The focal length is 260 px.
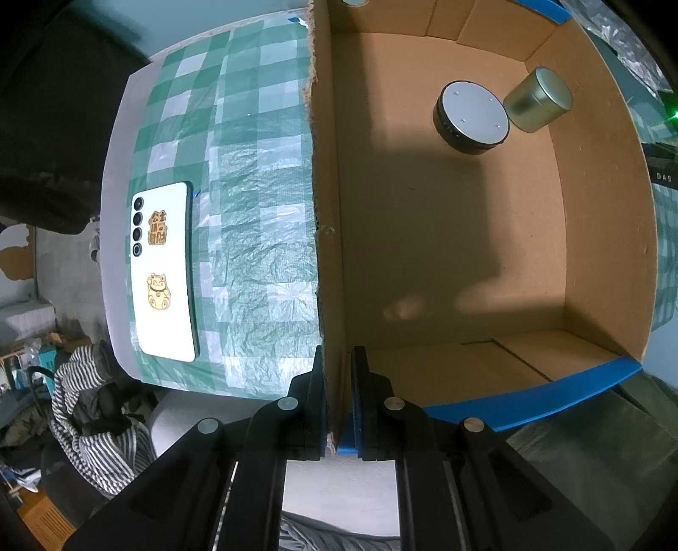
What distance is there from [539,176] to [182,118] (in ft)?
1.107

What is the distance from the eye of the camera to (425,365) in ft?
0.506

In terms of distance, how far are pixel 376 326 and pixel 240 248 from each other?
0.120 metres

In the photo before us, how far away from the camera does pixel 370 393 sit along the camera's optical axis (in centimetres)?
8.5

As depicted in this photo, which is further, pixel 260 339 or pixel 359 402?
pixel 260 339

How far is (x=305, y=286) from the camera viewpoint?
194mm

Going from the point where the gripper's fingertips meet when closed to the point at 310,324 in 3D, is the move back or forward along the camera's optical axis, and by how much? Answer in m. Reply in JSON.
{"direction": "forward", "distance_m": 0.067}

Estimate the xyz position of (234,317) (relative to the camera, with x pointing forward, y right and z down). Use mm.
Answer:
(199, -83, 25)

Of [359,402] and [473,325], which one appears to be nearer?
[359,402]

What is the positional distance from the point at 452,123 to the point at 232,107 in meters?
0.181

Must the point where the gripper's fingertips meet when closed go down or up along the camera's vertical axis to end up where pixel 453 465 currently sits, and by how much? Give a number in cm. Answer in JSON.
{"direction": "down", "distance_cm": 2.1}

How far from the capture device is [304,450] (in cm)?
6.5

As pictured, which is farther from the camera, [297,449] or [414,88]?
[414,88]

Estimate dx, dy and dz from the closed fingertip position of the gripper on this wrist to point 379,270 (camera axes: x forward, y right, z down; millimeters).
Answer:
(55, 30, -46)

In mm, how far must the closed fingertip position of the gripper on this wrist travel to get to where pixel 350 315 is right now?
62

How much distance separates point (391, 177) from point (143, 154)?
0.241 metres

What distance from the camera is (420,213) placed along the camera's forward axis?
7.06 inches

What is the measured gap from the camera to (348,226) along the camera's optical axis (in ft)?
0.599

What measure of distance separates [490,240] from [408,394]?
137 mm

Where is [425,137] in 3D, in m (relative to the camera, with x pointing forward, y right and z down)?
(0.171, 0.069, -0.116)

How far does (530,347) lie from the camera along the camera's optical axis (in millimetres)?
156

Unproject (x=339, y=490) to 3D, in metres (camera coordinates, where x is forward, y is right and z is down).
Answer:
(0.461, 0.006, 0.466)

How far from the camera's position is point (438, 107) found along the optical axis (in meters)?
0.150

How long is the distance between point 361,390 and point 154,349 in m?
0.221

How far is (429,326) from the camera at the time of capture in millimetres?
189
